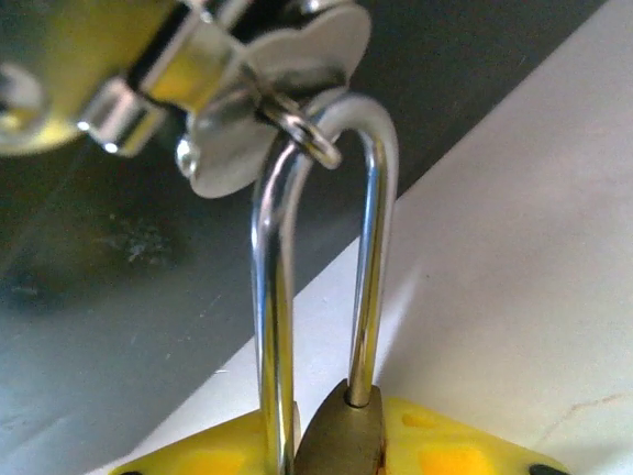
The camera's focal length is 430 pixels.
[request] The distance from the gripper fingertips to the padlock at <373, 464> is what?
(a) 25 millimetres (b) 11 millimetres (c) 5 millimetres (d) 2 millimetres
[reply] a
